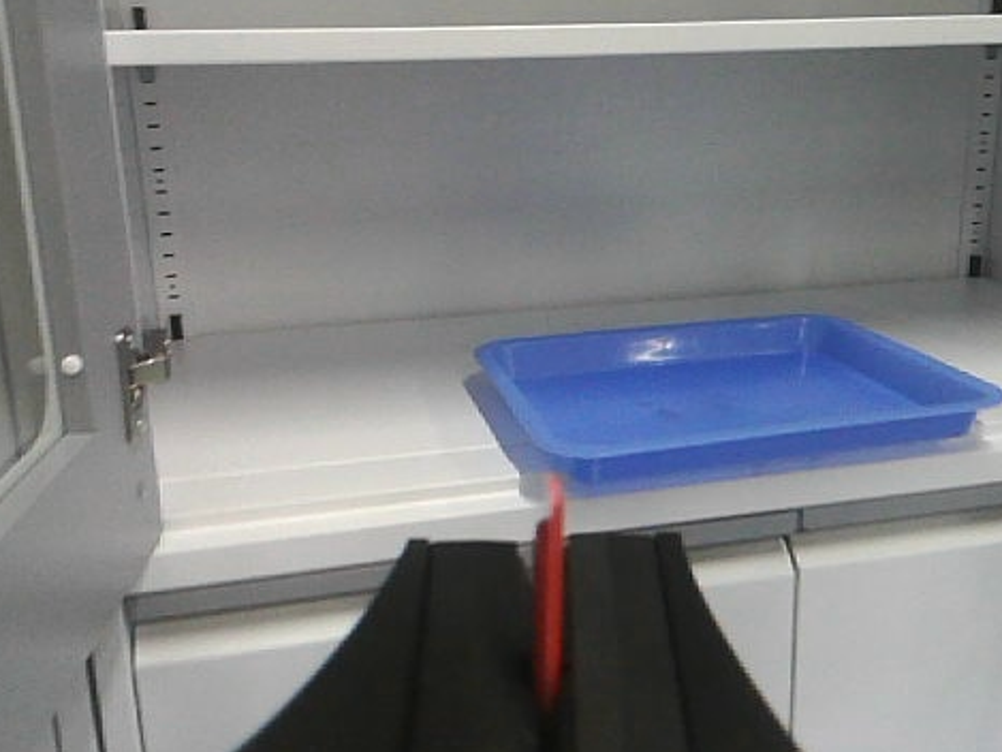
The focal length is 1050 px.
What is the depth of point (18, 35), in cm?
47.7
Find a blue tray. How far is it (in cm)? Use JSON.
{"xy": [682, 402], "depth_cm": 79.8}
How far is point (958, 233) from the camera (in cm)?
117.5
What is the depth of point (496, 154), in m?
1.032
